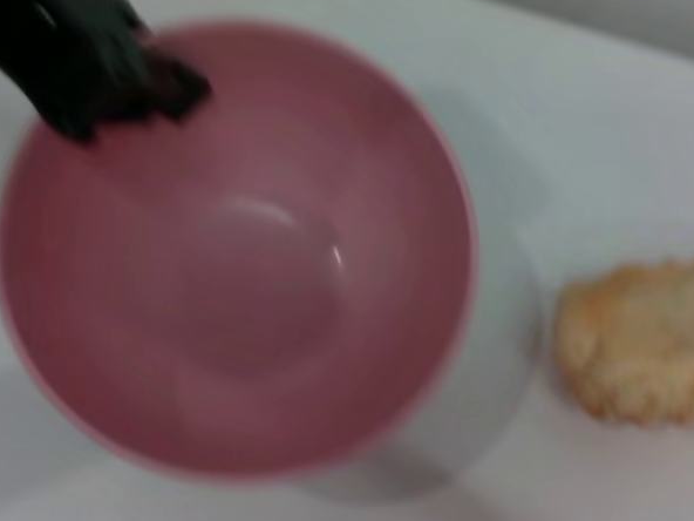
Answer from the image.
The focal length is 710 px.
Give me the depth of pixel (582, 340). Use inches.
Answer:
9.8 inches
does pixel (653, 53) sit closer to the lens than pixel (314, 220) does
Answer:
no
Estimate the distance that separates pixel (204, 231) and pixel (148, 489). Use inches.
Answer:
4.3 inches
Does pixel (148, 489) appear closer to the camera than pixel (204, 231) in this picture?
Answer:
yes
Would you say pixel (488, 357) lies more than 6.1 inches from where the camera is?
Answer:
yes
